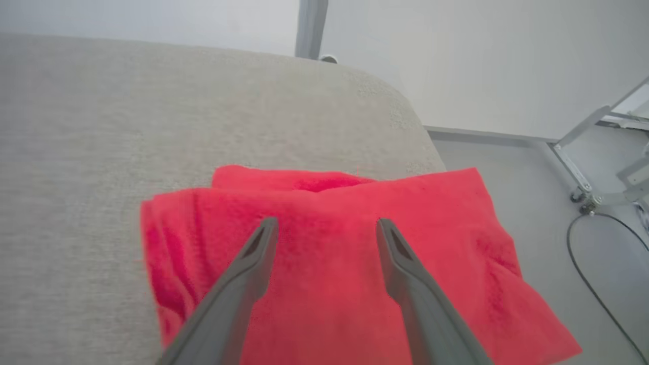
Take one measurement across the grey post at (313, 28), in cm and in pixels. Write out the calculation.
Physical size ~ 4.6 cm
Edge pixels: (297, 27), (323, 30)
Size in the image = sqrt((323 - 297)**2 + (30 - 27)**2) = 26 px
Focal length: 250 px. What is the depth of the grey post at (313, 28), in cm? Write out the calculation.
Depth = focal length * physical size / size in the image = 250 * 4.6 / 26 = 44.2 cm
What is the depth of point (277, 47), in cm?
42.6
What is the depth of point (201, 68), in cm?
26.2
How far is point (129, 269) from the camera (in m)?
0.133
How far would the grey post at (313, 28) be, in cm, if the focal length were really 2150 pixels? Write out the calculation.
Depth = focal length * physical size / size in the image = 2150 * 4.6 / 26 = 380.4 cm
